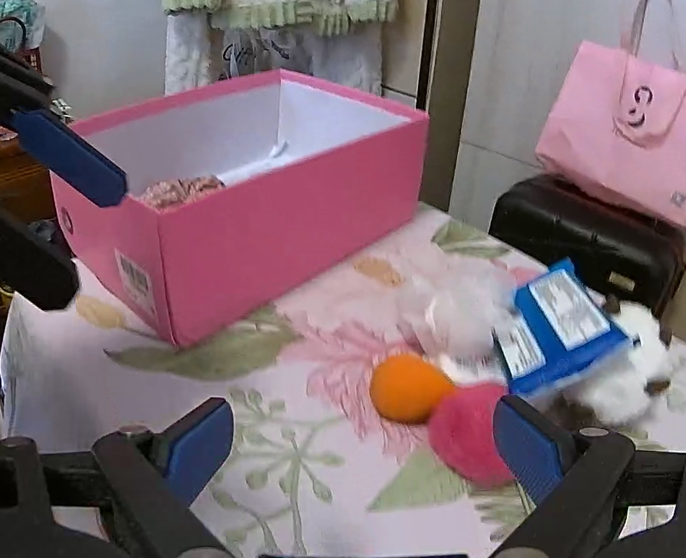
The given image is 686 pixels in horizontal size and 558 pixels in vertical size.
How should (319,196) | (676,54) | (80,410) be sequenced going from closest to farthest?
(80,410), (319,196), (676,54)

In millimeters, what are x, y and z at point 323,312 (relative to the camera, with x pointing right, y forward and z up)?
(-14, 407, -25)

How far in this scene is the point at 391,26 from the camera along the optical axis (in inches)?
51.04

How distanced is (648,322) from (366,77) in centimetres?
118.6

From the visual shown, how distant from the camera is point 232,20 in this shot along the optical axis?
1.025m

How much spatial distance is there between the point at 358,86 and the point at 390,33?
0.546 feet

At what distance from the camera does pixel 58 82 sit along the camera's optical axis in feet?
4.518

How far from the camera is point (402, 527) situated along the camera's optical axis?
263mm

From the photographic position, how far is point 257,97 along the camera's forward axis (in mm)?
566

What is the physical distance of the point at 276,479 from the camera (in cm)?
28.4

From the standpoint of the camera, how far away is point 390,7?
3.761 ft

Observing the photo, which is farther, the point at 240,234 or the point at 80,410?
the point at 240,234

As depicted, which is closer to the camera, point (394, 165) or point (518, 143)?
point (394, 165)

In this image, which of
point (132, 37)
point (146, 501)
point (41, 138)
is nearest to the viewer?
point (146, 501)

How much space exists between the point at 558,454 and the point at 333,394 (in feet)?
0.830

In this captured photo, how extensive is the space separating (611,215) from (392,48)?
2.488 feet

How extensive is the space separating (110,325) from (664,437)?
0.409 metres

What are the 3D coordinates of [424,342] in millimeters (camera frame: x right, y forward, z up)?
(54, 351, -42)

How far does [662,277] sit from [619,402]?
2.024 feet

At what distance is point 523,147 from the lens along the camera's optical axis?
1090mm

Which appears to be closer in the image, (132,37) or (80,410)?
(80,410)

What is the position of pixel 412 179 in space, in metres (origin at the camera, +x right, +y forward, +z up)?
(0.065, 0.497, 0.093)

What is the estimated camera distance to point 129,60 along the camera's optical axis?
4.935 feet
